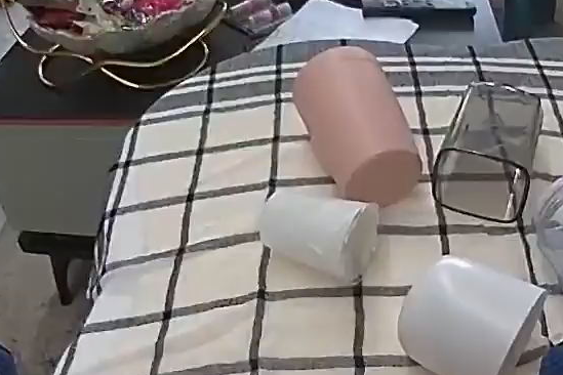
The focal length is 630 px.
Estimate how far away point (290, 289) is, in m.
0.396
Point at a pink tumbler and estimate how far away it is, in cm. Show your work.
Location: (356, 124)
Edges: (323, 53), (389, 202)
Size in the image = √((389 − 323)² + (202 − 53)²) = 163 px
Real size ≈ 12.1 cm
Depth = focal length × real size ÷ size in the image = 630 × 12.1 ÷ 163 = 46.8 cm
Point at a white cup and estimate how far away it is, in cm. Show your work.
Location: (465, 319)
Edges: (436, 374), (493, 269)
Size in the image = √((493 − 436)² + (374 − 269)²) = 119 px
Real size ≈ 6.2 cm
Depth = focal length × real size ÷ size in the image = 630 × 6.2 ÷ 119 = 32.8 cm
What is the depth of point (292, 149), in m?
0.500
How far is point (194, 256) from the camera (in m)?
0.422
